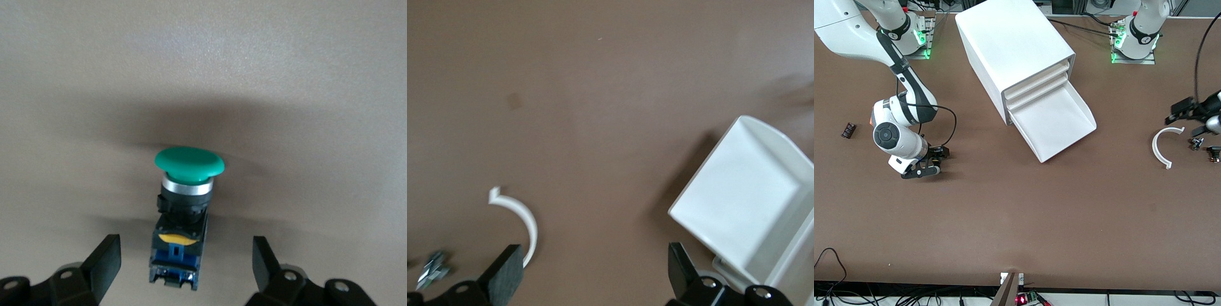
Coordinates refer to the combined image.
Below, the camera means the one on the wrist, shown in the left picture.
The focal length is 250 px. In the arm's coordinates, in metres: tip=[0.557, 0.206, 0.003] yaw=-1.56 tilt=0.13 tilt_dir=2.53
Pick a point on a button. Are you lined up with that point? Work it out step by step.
Button: at (185, 217)
Going straight down, the gripper lands at: (188, 243)
Gap right in the image ≈ 0.001 m
Gap up in the image ≈ 0.031 m
Image right, in the arm's axes = (cos(yaw), sin(yaw)) = (cos(-1.56), sin(-1.56)) = (0.011, -1.000)
Image up, in the arm's axes = (-sin(yaw), cos(yaw)) = (1.000, 0.011)
Move = gap right * image right + gap up * image up = 0.001 * (0.011, -1.000) + 0.031 * (1.000, 0.011) = (0.031, -0.001) m
Target = tip + move = (0.557, 0.206) + (0.031, -0.001) = (0.588, 0.205) m
Length of the move = sqrt(0.031^2 + (-0.001)^2) = 0.031 m
Lined up (within 0.02 m)? 0.031 >= 0.02, so no
